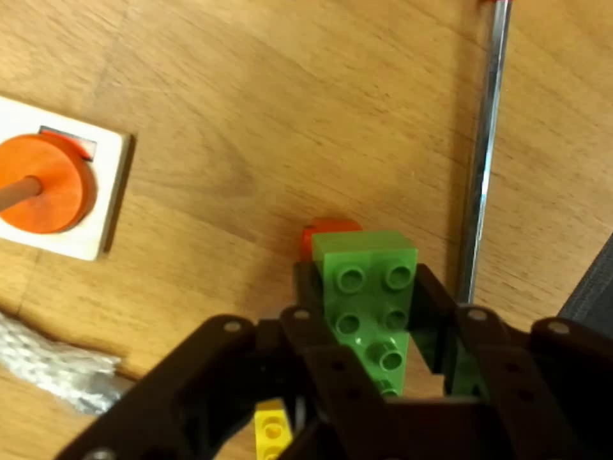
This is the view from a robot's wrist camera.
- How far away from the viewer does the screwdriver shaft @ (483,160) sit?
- The camera is 195 mm from the screwdriver shaft @ (483,160).
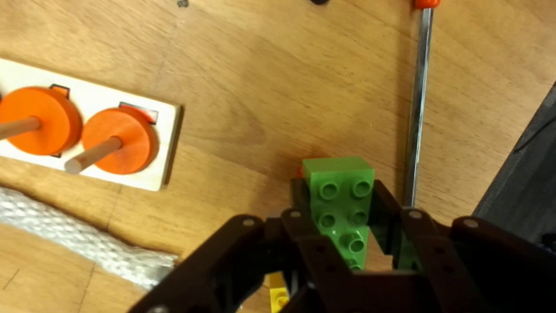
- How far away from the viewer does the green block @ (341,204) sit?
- The camera is 156 mm from the green block @ (341,204).
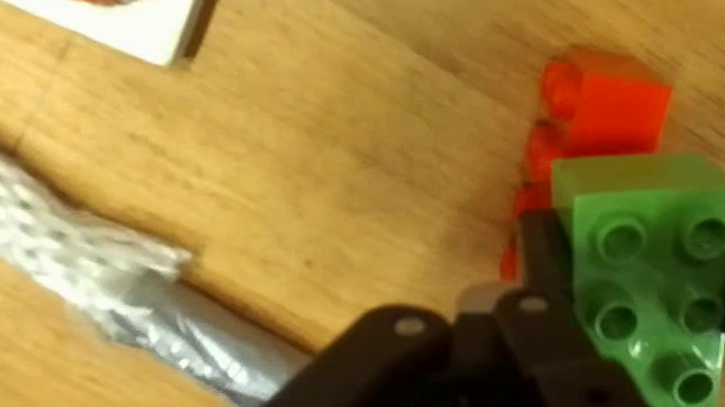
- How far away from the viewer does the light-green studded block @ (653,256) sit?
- The camera is 150 mm from the light-green studded block @ (653,256).
